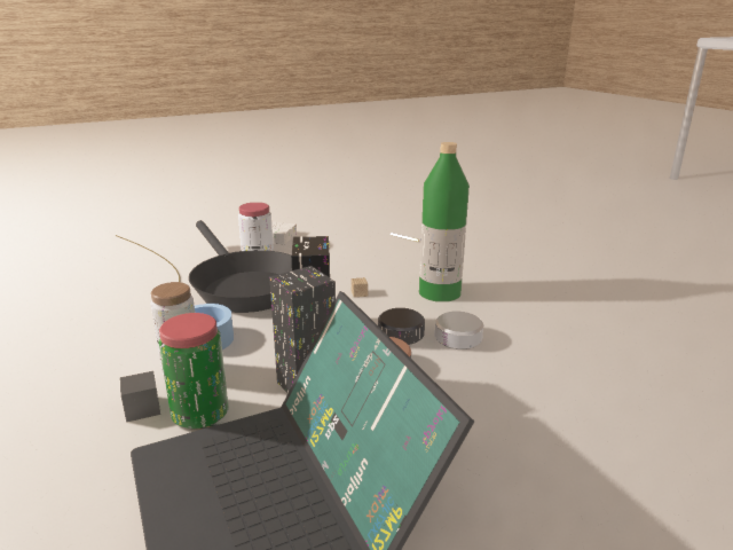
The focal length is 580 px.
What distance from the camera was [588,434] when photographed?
815mm

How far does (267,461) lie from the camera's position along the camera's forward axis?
747mm

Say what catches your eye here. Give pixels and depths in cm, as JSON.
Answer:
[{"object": "cube", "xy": [140, 395], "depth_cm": 82.9}, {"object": "laptop", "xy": [310, 455], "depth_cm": 75.5}, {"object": "jar", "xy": [255, 227], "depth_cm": 136.7}, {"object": "box", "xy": [298, 317], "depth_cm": 82.0}]

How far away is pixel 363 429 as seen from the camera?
2.248 ft

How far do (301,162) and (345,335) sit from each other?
1.60m

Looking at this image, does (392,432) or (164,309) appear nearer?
(392,432)

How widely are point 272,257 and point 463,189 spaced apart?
46.3 centimetres

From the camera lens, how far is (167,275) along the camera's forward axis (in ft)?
4.26

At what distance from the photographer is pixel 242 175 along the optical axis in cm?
208.0

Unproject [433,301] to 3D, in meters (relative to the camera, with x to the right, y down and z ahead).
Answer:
(0.136, 0.055, 1.185)

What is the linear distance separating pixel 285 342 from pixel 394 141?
1.93 metres

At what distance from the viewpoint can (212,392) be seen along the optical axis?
80.7 centimetres

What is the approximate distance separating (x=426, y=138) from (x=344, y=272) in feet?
5.11

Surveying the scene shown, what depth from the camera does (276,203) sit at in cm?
178.5

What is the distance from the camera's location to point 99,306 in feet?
3.81

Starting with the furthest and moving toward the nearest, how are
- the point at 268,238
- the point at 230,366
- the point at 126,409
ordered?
the point at 268,238 → the point at 230,366 → the point at 126,409

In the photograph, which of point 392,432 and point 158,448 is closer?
point 392,432

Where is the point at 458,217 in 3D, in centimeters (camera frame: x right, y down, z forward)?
(17.6, -11.0, 111.5)
